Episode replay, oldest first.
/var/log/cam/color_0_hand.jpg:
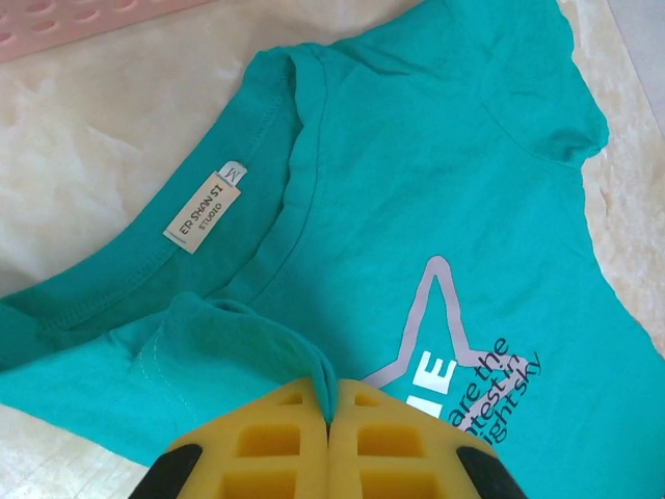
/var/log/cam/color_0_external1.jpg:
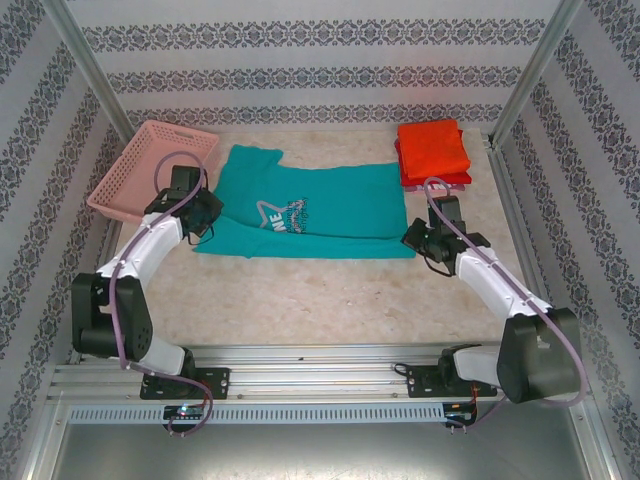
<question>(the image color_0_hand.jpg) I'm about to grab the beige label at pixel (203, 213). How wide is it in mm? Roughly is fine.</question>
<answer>Approximately 16 mm.</answer>
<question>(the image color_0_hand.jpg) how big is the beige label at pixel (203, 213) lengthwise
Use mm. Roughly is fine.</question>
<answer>Approximately 37 mm.</answer>
